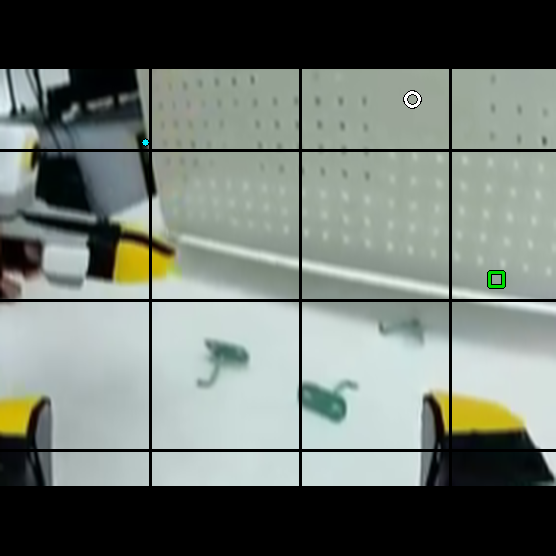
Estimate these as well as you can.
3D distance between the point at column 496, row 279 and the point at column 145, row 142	219.8cm.
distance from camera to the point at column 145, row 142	220.0cm.
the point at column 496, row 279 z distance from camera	39.8cm.
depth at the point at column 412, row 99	35.0cm.
